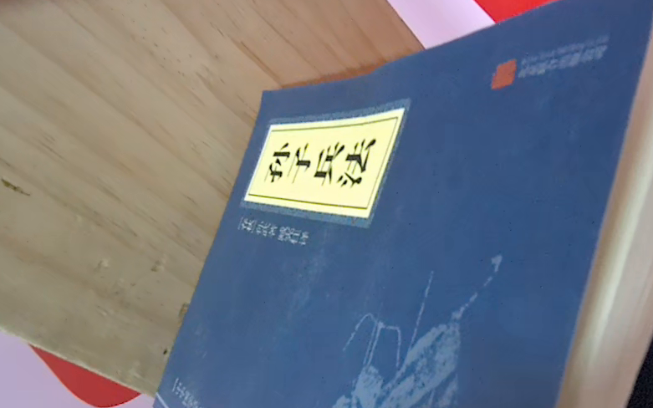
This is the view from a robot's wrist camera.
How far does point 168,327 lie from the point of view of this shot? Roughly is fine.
Approx. 239 millimeters.

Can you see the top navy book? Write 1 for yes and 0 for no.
1

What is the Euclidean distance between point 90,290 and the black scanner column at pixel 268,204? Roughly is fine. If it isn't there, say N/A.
N/A

